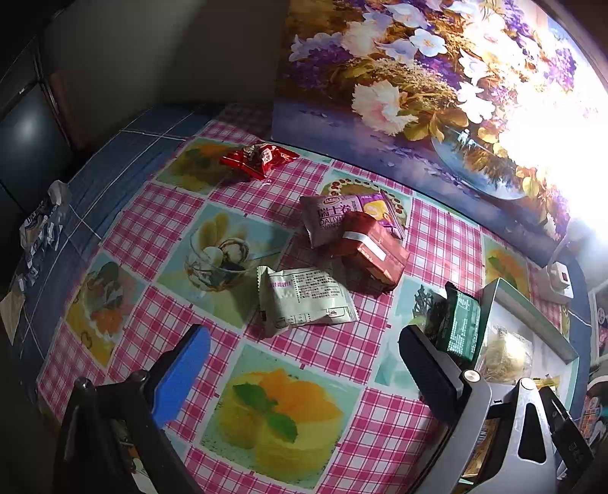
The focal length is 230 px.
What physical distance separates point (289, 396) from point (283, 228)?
174mm

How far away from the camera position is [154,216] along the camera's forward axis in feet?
0.859

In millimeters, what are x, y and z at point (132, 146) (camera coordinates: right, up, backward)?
(-356, 240, -346)

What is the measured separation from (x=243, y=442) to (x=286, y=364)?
3.45 inches

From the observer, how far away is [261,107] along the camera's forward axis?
0.392m

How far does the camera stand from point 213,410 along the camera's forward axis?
6.62 inches

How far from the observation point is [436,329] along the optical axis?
0.694 ft

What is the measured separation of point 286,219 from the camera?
0.264 m

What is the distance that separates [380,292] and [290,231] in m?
0.117

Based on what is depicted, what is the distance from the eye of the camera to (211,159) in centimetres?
31.3

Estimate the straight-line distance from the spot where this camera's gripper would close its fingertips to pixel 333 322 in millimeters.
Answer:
84

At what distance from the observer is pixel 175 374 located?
70mm

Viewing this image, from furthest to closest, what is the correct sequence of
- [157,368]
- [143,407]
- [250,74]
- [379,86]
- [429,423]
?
[250,74] → [379,86] → [429,423] → [157,368] → [143,407]

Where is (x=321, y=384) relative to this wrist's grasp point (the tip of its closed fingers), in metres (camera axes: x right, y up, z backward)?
(0.016, -0.075, -0.056)

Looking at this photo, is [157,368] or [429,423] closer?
[157,368]

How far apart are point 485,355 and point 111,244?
18.73 inches

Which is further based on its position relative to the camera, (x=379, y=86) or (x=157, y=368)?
(x=379, y=86)

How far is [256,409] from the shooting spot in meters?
0.173

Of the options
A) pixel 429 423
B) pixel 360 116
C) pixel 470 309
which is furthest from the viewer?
pixel 360 116

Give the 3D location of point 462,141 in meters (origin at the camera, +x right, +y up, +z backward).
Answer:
(0.207, 0.155, -0.221)

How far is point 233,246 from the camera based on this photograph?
0.246 meters

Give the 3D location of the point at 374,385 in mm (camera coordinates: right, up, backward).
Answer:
(66, -114, -186)

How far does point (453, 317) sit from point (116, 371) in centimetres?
35.8

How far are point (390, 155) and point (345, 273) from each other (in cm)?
18.1

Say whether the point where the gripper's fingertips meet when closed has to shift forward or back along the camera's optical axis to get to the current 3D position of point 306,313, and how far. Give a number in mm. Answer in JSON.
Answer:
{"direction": "forward", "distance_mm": 68}

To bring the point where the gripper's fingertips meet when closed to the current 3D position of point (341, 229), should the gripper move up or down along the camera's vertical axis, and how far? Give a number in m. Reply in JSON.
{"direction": "up", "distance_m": 0.065}

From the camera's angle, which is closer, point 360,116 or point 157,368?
point 157,368
